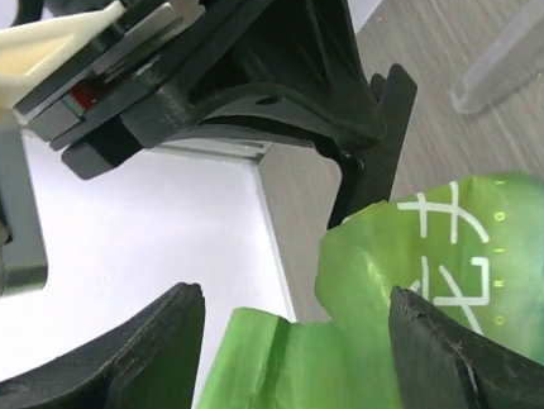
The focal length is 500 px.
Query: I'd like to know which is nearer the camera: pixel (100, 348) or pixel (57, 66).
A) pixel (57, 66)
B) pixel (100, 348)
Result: B
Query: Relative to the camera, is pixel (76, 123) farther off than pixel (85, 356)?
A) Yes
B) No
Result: A
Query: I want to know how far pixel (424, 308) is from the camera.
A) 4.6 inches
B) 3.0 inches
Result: A
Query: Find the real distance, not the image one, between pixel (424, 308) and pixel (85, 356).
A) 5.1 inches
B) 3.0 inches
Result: B
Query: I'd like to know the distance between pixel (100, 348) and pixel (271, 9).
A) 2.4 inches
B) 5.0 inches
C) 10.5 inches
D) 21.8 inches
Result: B
